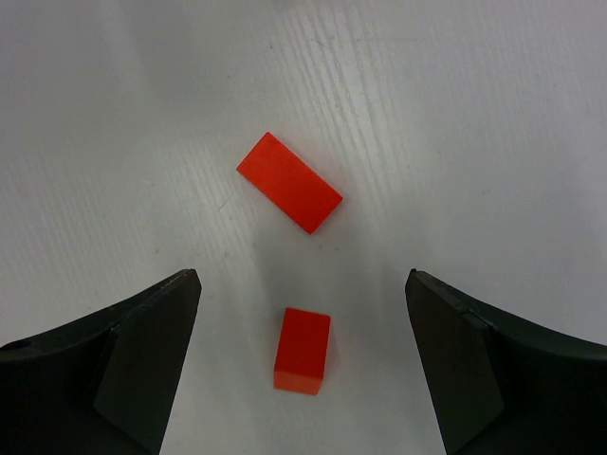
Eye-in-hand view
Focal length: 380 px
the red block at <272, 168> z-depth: 18cm
